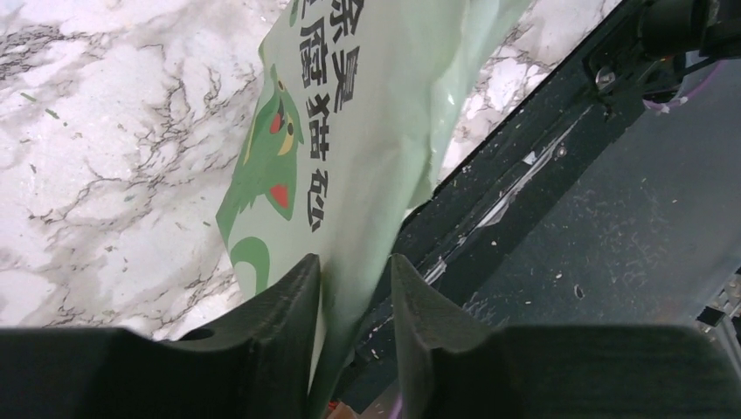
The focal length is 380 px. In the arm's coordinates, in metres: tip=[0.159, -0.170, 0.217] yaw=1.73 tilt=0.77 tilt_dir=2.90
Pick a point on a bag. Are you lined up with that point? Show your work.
Bag: pixel (374, 63)
Going straight down, the gripper lands at: (281, 197)
Gap right in the picture: about -0.002 m
Gap up in the picture: about 0.069 m
Picture right, in the arm's axes = (cos(yaw), sin(yaw)) = (cos(1.73), sin(1.73)) = (-0.159, 0.987)
Picture up, in the arm's axes = (-sin(yaw), cos(yaw)) = (-0.987, -0.159)
Move = gap right * picture right + gap up * picture up = -0.002 * (-0.159, 0.987) + 0.069 * (-0.987, -0.159) = (-0.068, -0.013) m
New position = tip + move = (0.159, -0.170) + (-0.068, -0.013) = (0.091, -0.183) m
Distance to move = sqrt((-0.068)^2 + (-0.013)^2) = 0.069 m
Lined up (within 0.02 m)? 0.069 >= 0.02, so no
